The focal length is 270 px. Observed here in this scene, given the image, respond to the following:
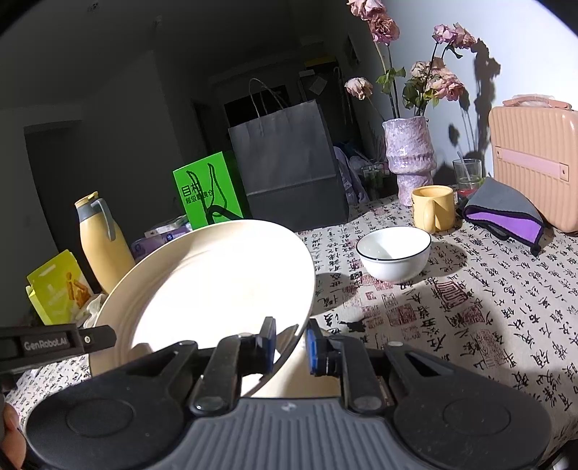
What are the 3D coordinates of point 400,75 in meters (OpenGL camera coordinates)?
(0.241, 0.406, -0.445)

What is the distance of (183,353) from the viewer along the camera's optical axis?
3.09 inches

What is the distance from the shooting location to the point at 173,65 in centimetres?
258.8

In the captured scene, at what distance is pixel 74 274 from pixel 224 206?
52.7cm

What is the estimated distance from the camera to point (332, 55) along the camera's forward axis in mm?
2565

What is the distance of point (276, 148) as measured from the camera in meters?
0.658

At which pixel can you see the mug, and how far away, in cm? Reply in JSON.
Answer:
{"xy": [434, 208], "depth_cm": 45.8}

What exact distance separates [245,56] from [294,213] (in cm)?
400.9

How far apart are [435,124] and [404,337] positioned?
1.190 metres

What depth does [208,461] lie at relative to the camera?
0.038m

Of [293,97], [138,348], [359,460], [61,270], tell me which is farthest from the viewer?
[293,97]

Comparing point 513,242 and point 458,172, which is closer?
point 513,242

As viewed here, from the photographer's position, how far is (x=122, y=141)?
256.0cm

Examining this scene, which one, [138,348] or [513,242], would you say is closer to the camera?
[138,348]

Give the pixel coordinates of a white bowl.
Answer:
(394, 253)

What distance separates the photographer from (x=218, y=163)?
0.701 meters

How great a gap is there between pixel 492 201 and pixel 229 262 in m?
0.507

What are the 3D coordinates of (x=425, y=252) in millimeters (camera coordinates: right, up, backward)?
(190, 12, -342)

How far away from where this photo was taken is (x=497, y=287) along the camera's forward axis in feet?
0.969
